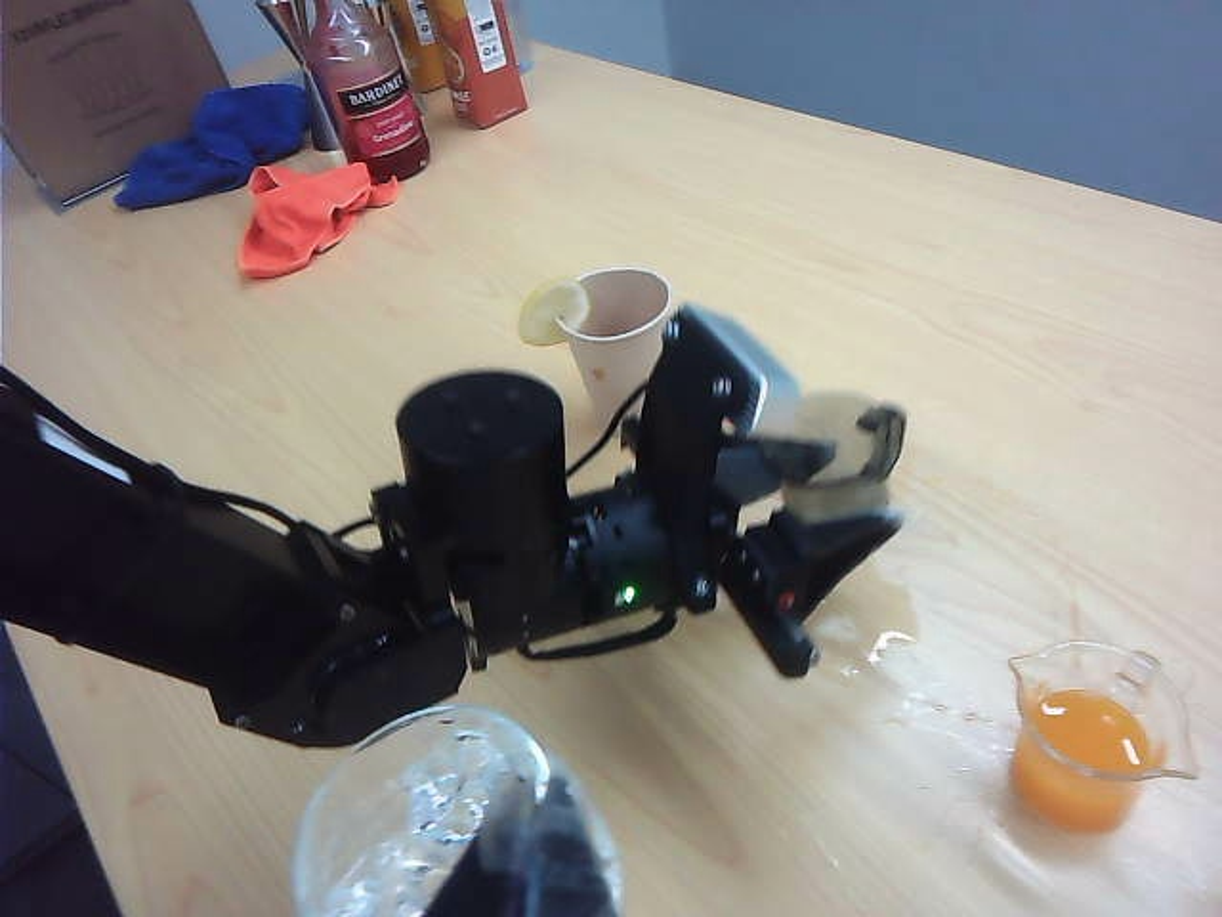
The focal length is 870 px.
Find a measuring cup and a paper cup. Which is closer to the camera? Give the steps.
Measuring cup: pixel (1121, 688), depth ~ 36.1 cm
Paper cup: pixel (617, 342), depth ~ 51.0 cm
Comparison: 36.1 < 51.0
Answer: measuring cup
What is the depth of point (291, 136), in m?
0.995
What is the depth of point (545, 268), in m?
0.750
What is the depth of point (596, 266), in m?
0.739
